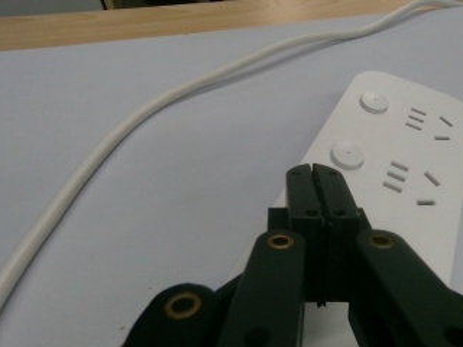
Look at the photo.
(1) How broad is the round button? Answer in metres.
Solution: 0.015 meters
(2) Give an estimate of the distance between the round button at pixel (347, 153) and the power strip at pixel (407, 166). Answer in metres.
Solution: 0.027 meters
